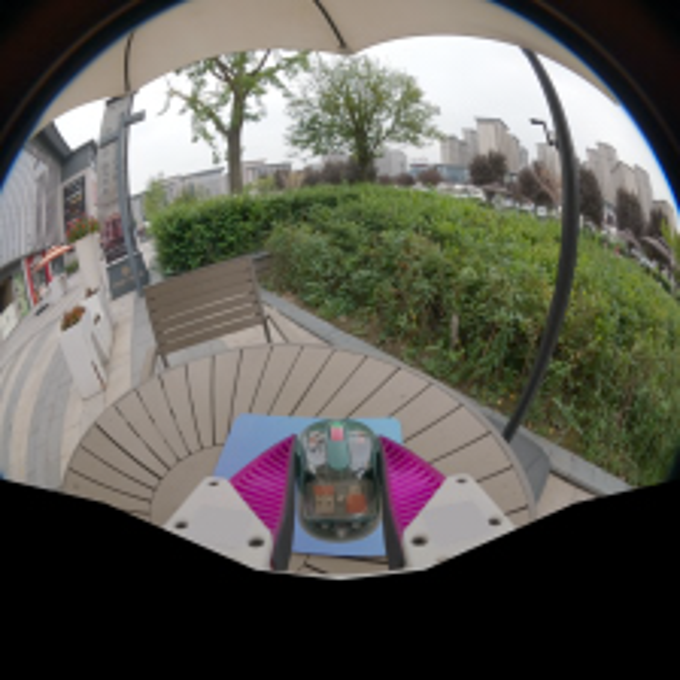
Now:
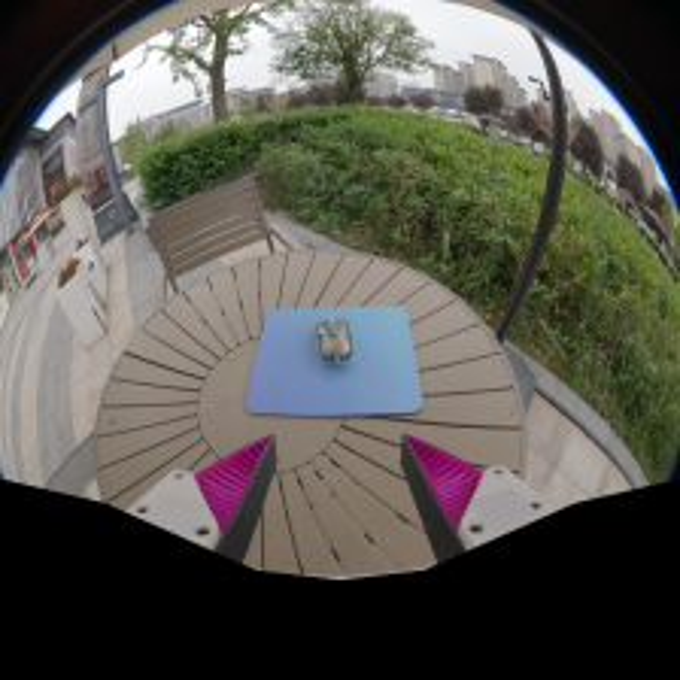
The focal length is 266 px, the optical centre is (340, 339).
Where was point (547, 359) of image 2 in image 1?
[563, 437]
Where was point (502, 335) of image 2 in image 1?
[515, 424]
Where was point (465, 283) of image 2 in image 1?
[475, 369]
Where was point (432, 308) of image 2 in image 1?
[433, 418]
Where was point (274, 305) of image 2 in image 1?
[247, 406]
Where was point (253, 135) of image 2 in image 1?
[265, 211]
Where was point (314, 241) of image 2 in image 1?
[318, 328]
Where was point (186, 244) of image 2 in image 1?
[179, 320]
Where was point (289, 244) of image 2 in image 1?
[284, 333]
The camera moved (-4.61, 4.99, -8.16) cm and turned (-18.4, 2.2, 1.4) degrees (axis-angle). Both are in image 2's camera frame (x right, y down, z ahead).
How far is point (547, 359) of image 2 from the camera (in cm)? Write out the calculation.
Match in image 1: (563, 437)
Lens distortion: too large to triangulate
Depth by eye ≈ 119.9 cm
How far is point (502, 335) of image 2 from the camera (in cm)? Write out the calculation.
Match in image 1: (515, 424)
Lens distortion: too large to triangulate
Depth by eye ≈ 90.2 cm
